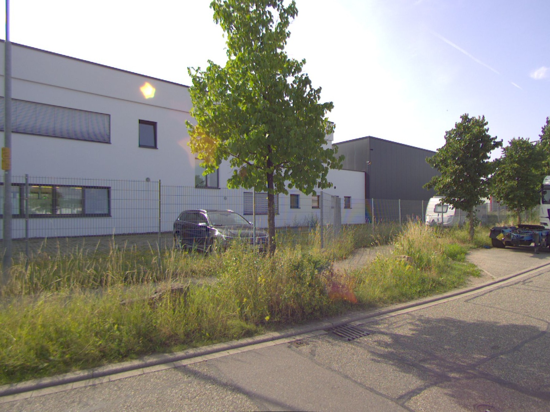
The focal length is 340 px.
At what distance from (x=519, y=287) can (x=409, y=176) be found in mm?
33300

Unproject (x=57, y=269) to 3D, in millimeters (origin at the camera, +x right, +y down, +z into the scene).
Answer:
(-4618, 1284, 7249)

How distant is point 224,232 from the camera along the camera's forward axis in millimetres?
8987

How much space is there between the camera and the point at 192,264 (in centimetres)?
818

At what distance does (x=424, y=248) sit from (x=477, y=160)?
737cm

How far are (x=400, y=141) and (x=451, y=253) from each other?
2792 centimetres

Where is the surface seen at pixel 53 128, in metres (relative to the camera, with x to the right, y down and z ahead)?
(-11.19, -3.76, 17.34)

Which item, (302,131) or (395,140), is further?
(395,140)

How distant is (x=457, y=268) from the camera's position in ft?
28.4

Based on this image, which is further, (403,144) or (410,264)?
(403,144)

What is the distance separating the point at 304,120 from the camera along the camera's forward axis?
5.38 meters

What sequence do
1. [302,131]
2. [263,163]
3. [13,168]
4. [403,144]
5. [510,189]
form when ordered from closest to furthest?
[302,131] → [263,163] → [13,168] → [510,189] → [403,144]

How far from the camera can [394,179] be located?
36269 mm

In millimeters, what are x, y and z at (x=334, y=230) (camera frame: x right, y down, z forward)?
(2353, 923, 13422)

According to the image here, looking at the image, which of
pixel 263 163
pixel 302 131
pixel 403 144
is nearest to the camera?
pixel 302 131

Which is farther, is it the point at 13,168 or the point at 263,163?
the point at 13,168

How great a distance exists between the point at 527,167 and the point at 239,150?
22540mm

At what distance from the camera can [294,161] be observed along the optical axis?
591 centimetres

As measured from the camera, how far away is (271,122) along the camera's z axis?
4938 millimetres

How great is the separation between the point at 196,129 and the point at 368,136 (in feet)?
101

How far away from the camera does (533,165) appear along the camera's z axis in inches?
806

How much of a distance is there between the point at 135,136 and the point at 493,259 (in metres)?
18.4

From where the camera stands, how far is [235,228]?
8964mm
